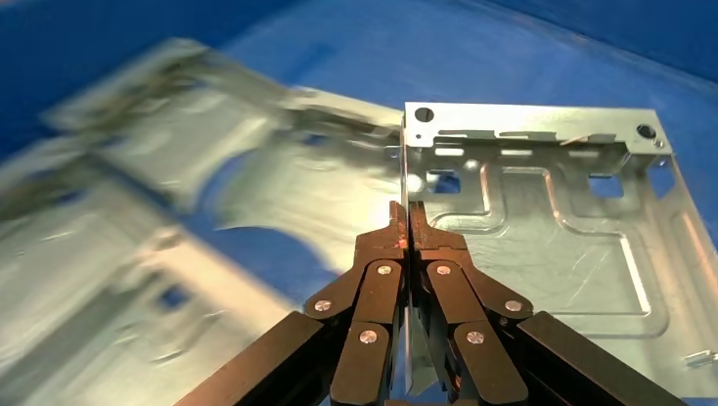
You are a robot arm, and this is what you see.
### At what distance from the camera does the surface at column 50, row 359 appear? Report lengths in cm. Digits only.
19.3

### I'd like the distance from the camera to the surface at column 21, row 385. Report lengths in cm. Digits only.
18.7

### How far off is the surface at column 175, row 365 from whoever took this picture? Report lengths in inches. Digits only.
7.6

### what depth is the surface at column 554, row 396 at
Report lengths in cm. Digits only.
8.4

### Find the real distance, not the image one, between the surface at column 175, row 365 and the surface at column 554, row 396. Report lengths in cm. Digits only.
16.6

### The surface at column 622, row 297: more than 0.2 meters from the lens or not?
No

